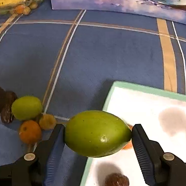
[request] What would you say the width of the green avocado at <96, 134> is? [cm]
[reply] 3.5 centimeters
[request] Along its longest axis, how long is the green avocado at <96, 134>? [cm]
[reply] 4.9 centimeters
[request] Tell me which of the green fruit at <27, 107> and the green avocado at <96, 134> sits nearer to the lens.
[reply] The green avocado
